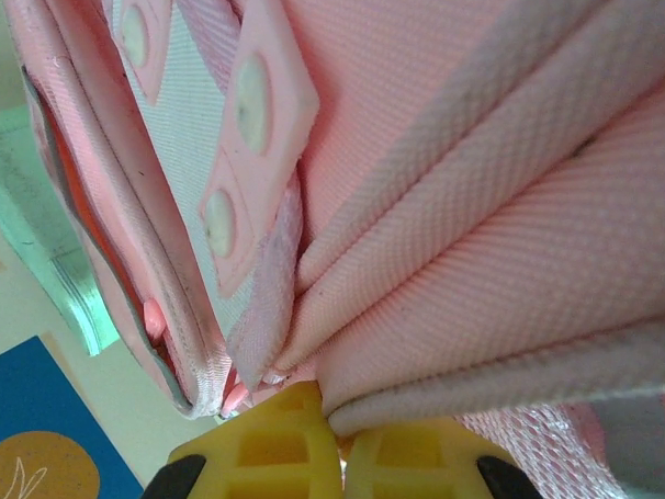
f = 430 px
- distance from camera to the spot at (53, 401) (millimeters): 621
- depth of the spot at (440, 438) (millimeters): 69
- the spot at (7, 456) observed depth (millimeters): 580
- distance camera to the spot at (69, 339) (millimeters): 655
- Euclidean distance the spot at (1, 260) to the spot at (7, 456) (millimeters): 281
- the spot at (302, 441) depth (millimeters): 70
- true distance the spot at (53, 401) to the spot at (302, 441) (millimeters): 709
